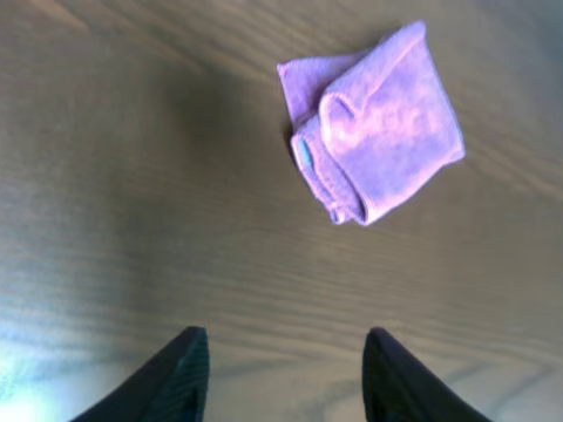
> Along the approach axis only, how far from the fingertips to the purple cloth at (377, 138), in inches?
Around 8.1 inches.
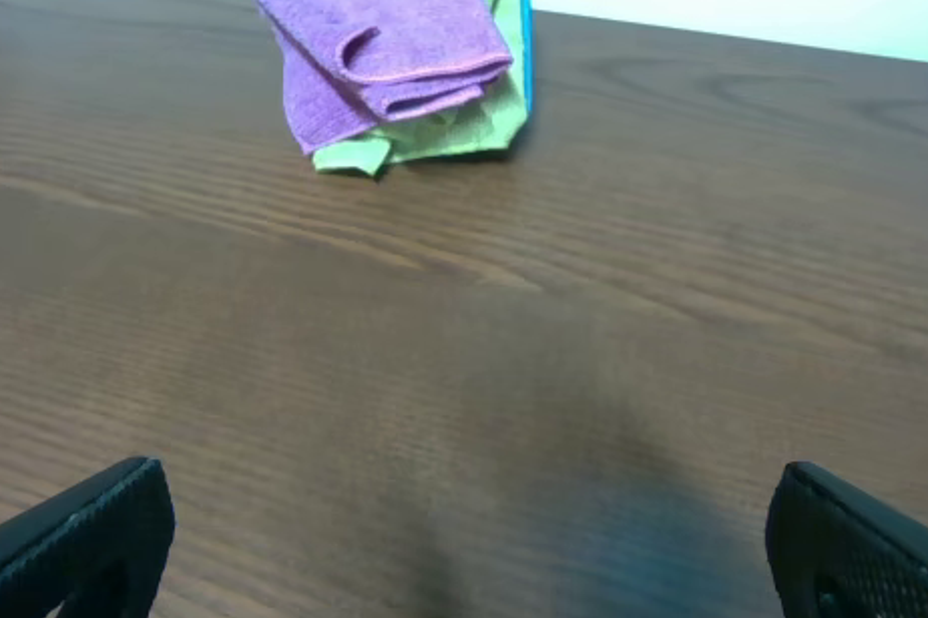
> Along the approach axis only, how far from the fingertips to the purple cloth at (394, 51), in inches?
Around 10.9 inches.
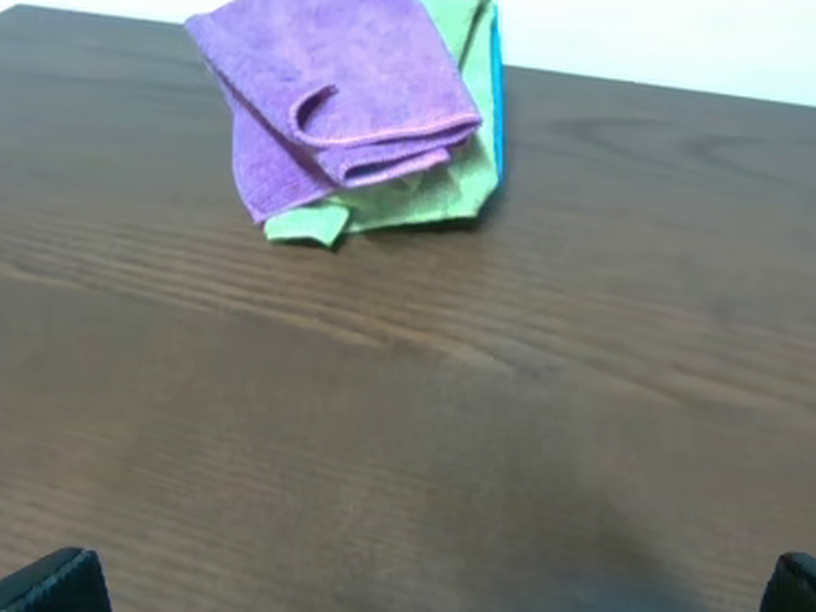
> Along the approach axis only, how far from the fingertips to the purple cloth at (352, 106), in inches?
Around 11.1 inches.
